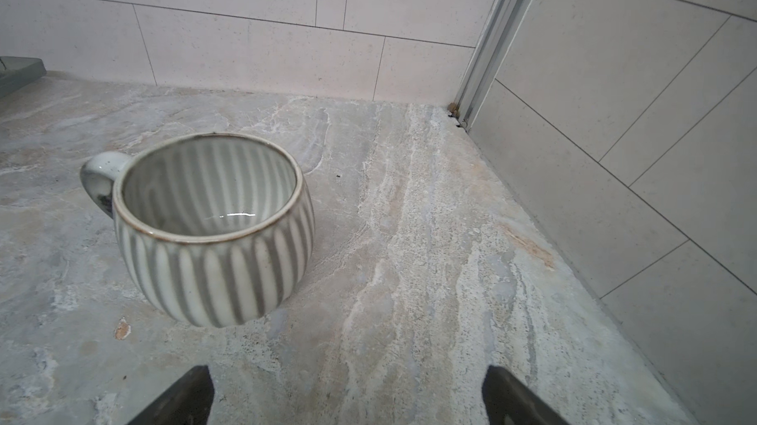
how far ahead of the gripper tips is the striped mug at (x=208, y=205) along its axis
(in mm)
The striped mug at (x=208, y=205) lies ahead of the gripper tips, along the gripper axis, by 107 mm.

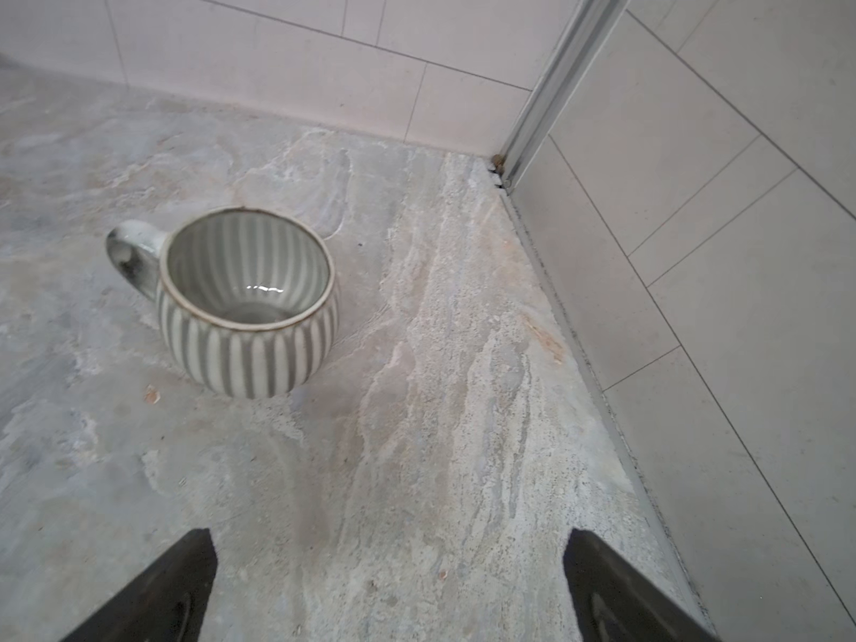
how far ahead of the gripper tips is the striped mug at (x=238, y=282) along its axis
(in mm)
The striped mug at (x=238, y=282) lies ahead of the gripper tips, along the gripper axis, by 167 mm.

